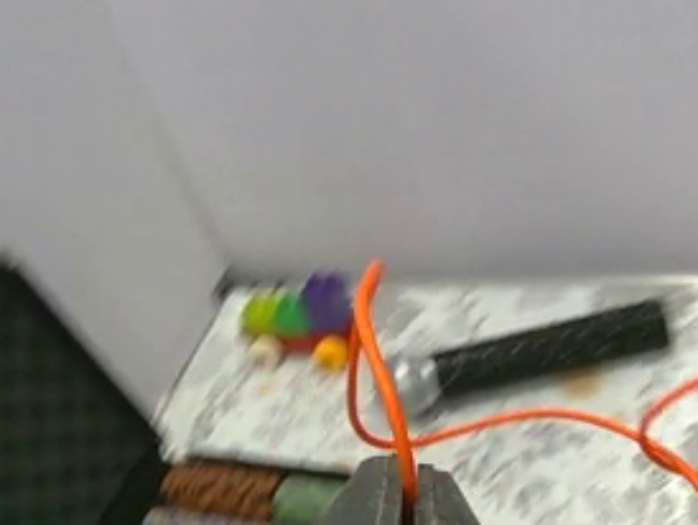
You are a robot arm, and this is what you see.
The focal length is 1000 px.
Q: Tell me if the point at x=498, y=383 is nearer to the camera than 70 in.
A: Yes.
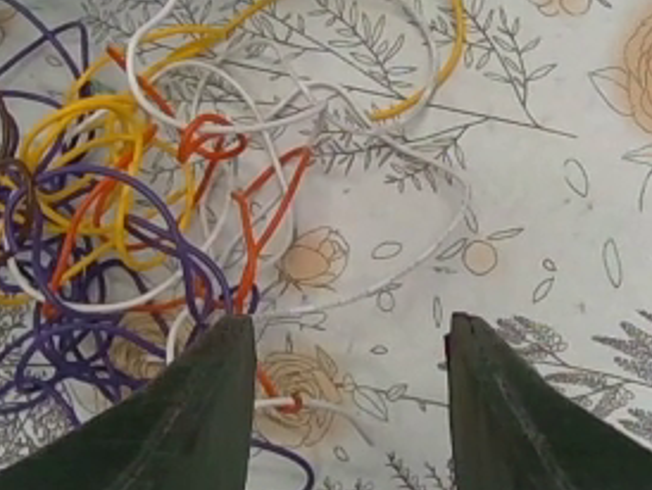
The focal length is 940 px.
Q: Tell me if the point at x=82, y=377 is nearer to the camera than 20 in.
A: Yes.
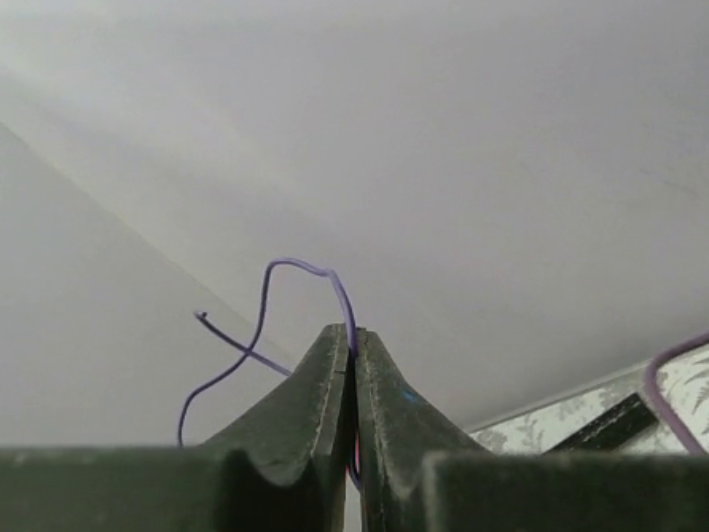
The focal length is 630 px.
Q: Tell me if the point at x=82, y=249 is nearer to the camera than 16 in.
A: No.
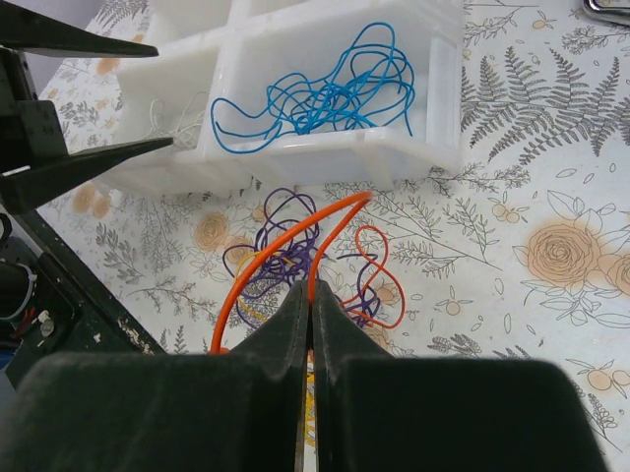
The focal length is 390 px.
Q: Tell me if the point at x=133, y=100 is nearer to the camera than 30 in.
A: Yes.
